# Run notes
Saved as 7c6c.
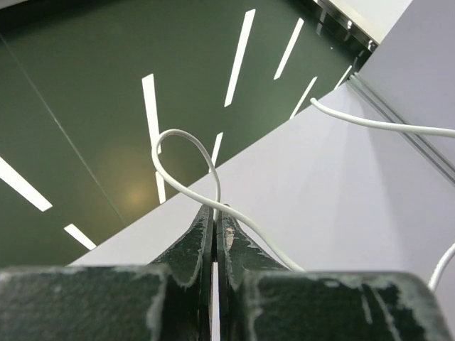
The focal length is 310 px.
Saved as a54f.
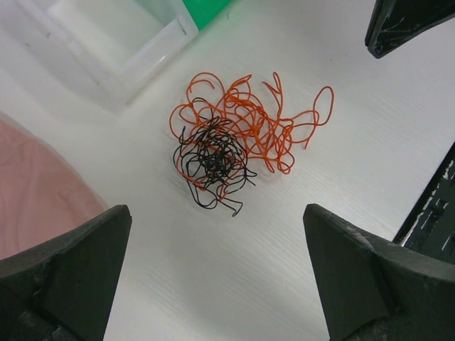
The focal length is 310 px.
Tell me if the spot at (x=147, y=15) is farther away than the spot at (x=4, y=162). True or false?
True
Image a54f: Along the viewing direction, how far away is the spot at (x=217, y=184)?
338 millimetres
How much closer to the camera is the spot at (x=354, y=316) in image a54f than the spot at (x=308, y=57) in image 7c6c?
1362 millimetres
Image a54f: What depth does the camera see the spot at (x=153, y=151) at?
343 millimetres
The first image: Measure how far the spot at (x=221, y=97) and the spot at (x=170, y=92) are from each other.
244 millimetres
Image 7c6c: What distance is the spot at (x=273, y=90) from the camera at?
1427 millimetres
